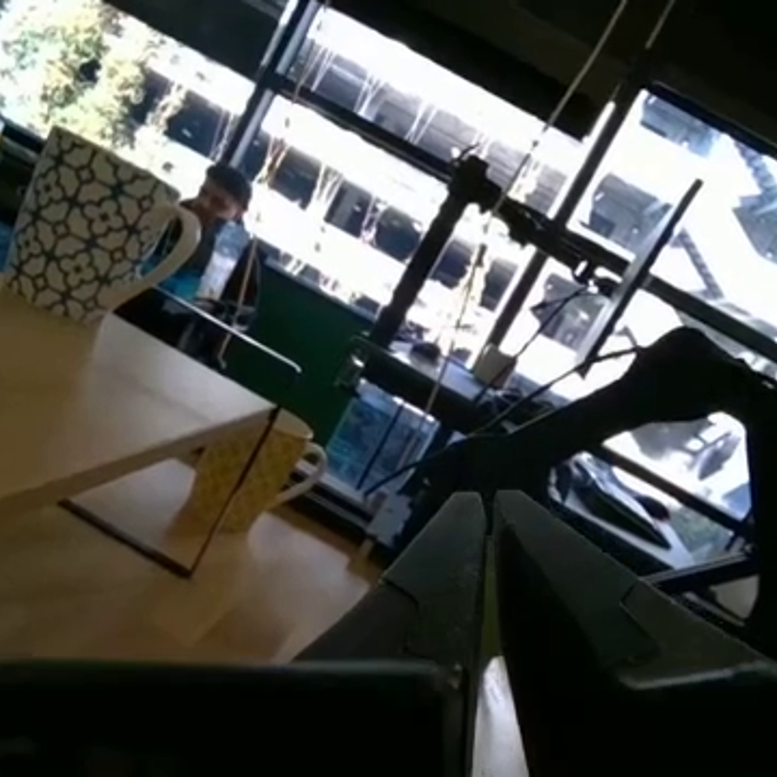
In this camera frame, is the mug at <98, 212> above or below where the gripper is pointing, i.e. should it move up or down?
=> Up
For the next grasp on the mug at <98, 212>, shift left or shift right?
=> Left
Ignoring left-right and up-down, how far ahead of the fingers along the gripper's axis is the mug at <98, 212>?
=> About 13.3 inches
